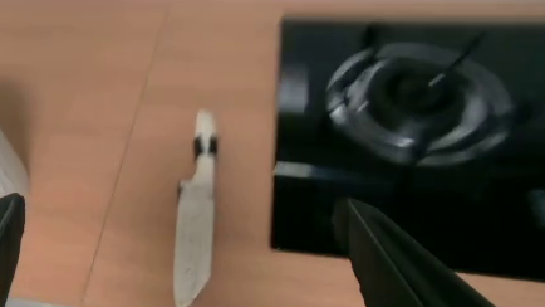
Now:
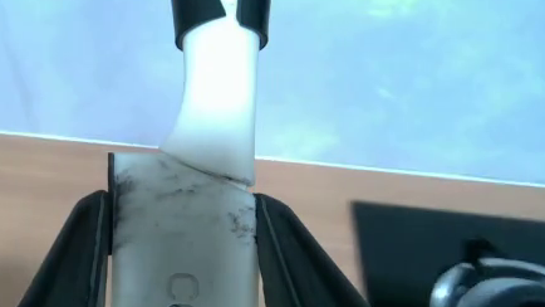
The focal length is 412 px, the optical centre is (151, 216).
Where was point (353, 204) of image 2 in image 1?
[283, 18]
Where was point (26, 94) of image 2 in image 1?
out of view
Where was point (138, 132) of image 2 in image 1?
out of view
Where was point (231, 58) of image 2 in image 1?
out of view
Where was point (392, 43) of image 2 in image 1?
out of view
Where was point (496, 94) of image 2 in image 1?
out of view
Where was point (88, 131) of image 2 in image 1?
out of view
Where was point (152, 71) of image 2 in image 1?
out of view
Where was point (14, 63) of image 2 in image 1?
out of view
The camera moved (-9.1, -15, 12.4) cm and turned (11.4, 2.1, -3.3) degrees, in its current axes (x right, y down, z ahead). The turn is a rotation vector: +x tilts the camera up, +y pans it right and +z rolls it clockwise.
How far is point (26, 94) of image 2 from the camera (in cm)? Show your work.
Same point in image 1: out of view, so can't triangulate
Depth: about 62.8 cm
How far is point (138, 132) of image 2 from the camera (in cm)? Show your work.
Same point in image 1: out of view, so can't triangulate
Depth: about 62.9 cm
